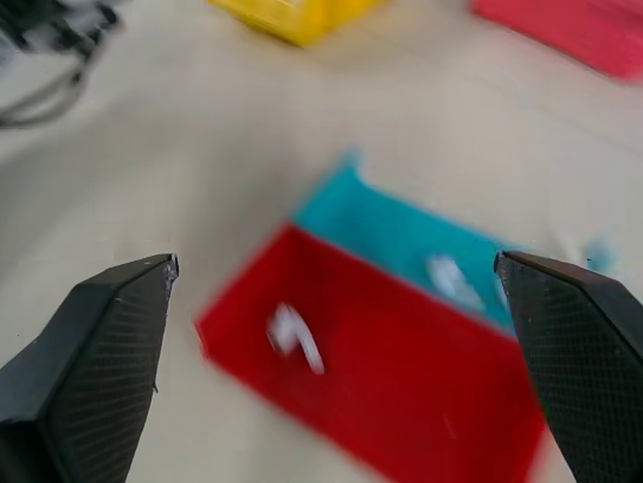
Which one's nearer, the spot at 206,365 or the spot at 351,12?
spot at 206,365
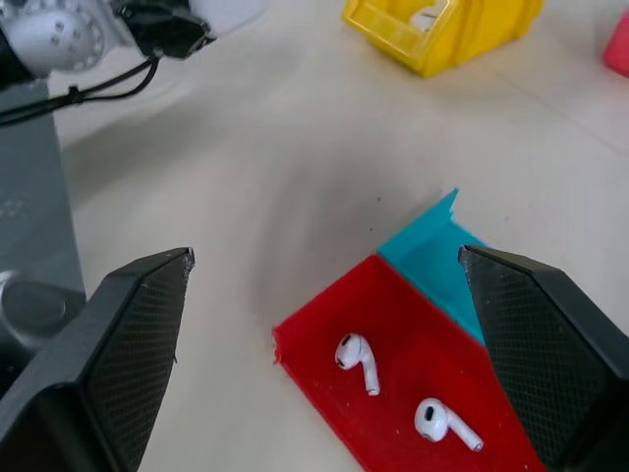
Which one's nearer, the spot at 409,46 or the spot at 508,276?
spot at 508,276
